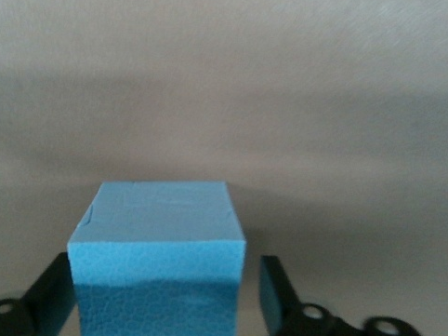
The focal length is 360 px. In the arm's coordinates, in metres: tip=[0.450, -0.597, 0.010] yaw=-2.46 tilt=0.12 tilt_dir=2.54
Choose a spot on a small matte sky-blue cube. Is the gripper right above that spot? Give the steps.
Small matte sky-blue cube: at (158, 276)
Spot straight below the gripper: (168, 280)
Error right in the image ≈ -0.002 m
Error up in the image ≈ 0.026 m
Image right, in the arm's axes = (cos(yaw), sin(yaw)) = (cos(-2.46), sin(-2.46)) = (-0.777, -0.630)
Image up, in the arm's axes = (-sin(yaw), cos(yaw)) = (0.630, -0.777)
Move = error right × image right + error up × image up = -0.002 × (-0.777, -0.630) + 0.026 × (0.630, -0.777) = (0.018, -0.019) m
Goal = tip + move = (0.450, -0.597) + (0.018, -0.019) = (0.468, -0.616) m
Distance to move = √(0.018² + (-0.019)²) = 0.026 m
Lined up (within 0.02 m)? 0.026 ≥ 0.02, so no
